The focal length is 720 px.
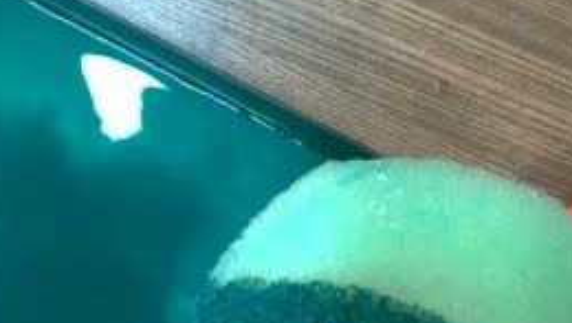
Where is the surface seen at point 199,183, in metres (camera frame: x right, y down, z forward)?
(-0.028, 0.008, 0.254)

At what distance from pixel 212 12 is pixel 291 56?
30 mm

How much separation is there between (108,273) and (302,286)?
200 mm

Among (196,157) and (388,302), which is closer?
(388,302)

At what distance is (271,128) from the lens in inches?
9.89

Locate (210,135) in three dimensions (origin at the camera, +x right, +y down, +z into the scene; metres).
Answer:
(-0.024, -0.008, 0.254)

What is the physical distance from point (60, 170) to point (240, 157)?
0.193ft

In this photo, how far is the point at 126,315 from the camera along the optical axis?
25.7 cm

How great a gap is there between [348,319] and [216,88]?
0.628 feet

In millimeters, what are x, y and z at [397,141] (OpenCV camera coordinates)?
(39, -7, 251)

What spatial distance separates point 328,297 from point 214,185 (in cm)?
18.9

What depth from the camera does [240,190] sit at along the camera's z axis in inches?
9.95

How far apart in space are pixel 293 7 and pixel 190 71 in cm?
4.1

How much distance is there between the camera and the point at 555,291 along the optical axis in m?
0.06

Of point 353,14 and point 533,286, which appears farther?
point 353,14

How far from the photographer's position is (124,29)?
0.812ft

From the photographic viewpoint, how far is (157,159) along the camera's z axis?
0.838 feet

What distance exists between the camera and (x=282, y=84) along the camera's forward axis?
0.837 ft

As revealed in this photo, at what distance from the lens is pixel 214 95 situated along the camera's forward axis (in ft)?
0.83

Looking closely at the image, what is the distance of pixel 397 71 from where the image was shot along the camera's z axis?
9.89 inches
